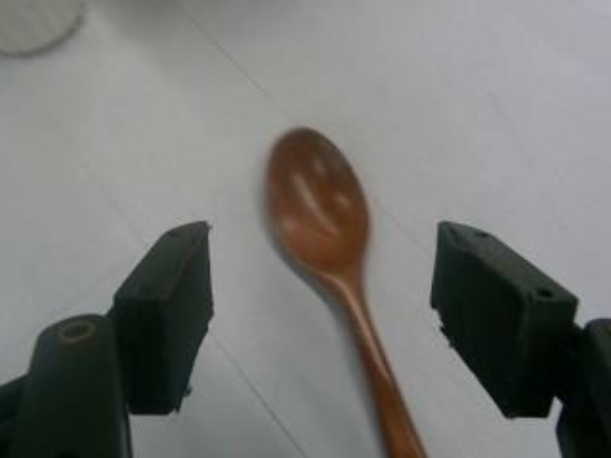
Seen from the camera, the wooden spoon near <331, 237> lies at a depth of 179 millimetres.
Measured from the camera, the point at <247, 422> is 160 millimetres away.
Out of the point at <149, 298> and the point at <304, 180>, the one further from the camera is the point at <304, 180>.
